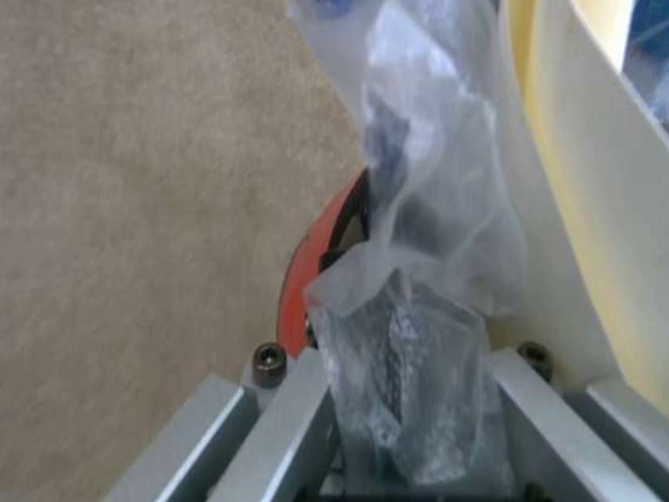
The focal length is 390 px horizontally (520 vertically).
(1) The spot at x=98, y=1: more than 300 mm from the lens or not?
Solution: Yes
(2) Is the gap between the camera and the spot at x=244, y=231 smaller than 400 mm?
Solution: No
(3) What's the as-the-crow-flies distance from the spot at x=187, y=5 to the spot at x=117, y=216 in millimeters?
Solution: 283 mm
(4) How far away from the viewer does the spot at x=180, y=21 sit in millimeters?
Solution: 564 mm
(5) Say the depth of the spot at x=186, y=9. In millimeters, please.
Solution: 575 mm
(6) Which sits further from the lens, the spot at x=117, y=216 or the spot at x=187, y=5?
Solution: The spot at x=187, y=5
